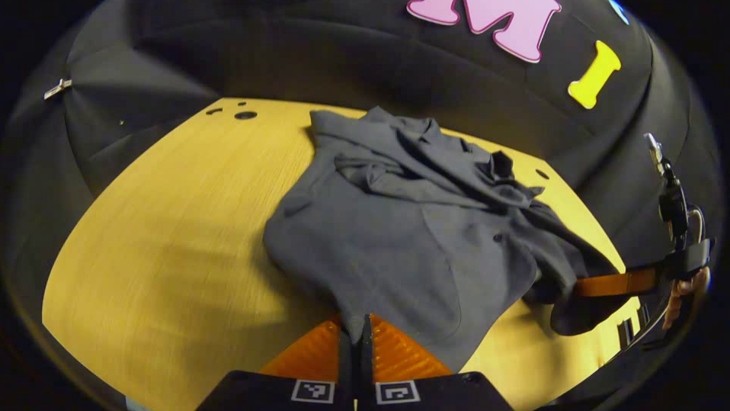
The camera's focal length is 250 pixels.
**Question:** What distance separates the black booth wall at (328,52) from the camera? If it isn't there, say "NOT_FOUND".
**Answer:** around 44.1 cm

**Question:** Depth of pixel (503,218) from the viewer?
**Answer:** around 34.7 cm

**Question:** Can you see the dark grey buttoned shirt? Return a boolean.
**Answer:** true

